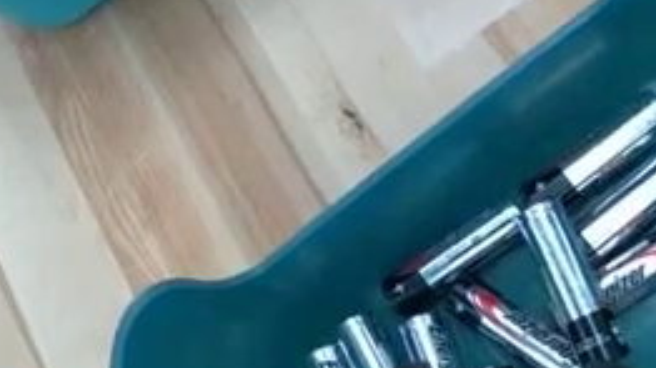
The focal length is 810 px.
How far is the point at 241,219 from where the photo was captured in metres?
0.29

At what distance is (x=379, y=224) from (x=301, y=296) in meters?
0.03

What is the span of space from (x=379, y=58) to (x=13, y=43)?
155mm

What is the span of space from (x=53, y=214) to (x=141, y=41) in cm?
7.3

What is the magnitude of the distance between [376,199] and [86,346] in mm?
136

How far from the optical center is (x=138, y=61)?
32.5 cm

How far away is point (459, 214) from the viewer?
25.0cm

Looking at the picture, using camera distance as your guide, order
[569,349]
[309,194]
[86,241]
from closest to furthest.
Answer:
[569,349]
[309,194]
[86,241]

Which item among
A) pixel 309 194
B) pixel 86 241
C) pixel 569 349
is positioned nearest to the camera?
pixel 569 349

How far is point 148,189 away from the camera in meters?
0.31

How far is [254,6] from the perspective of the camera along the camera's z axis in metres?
0.31

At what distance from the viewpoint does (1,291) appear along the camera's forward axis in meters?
0.32

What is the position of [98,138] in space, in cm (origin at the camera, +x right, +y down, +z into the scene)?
(-8.4, -1.6, 32.2)

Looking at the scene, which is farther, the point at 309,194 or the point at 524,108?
the point at 309,194

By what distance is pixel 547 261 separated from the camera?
22.6 centimetres

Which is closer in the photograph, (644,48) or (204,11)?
(644,48)

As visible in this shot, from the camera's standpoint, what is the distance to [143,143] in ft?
1.03

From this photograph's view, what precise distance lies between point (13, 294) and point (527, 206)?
0.20 meters

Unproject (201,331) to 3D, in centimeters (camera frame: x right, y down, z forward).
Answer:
(-3.3, 4.0, 22.1)

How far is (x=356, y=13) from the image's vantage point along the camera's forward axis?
29.5 centimetres

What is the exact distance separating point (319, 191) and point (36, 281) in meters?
0.12

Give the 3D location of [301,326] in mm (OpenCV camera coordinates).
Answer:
(-7, 44, 250)
